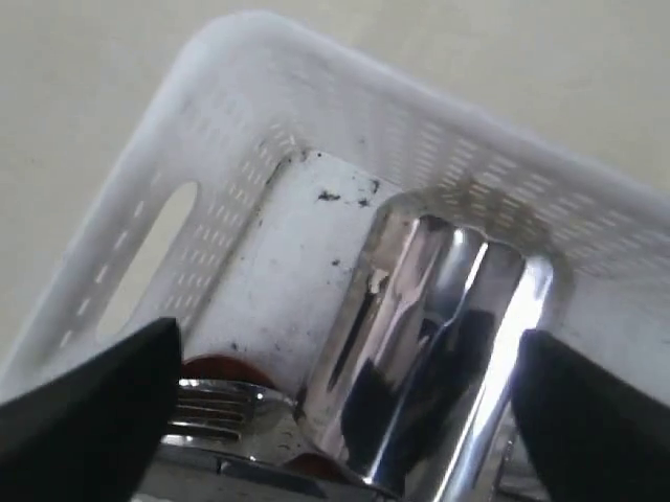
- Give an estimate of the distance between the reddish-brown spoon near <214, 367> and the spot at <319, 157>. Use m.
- distance from the reddish-brown spoon near <214, 367> to the spot at <319, 157> is roughly 0.094 meters
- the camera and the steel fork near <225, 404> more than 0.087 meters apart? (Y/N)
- Y
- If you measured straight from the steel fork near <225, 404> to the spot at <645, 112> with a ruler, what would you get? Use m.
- A string stretched from the steel fork near <225, 404> to the spot at <645, 112> would measure 0.198 meters.
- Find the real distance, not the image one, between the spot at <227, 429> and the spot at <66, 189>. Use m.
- The spot at <227, 429> and the spot at <66, 189> sit about 0.125 meters from each other.
